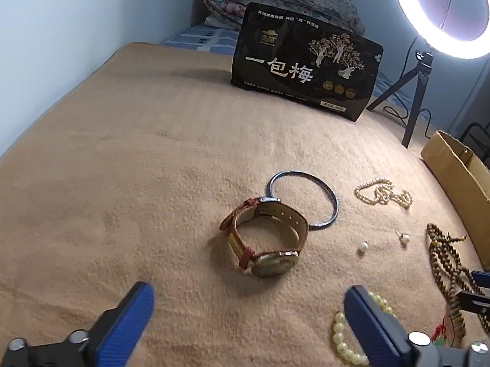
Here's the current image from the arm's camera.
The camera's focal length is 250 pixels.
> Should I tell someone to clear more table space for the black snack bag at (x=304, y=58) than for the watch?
yes
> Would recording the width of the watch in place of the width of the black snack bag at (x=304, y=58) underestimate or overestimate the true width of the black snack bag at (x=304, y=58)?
underestimate
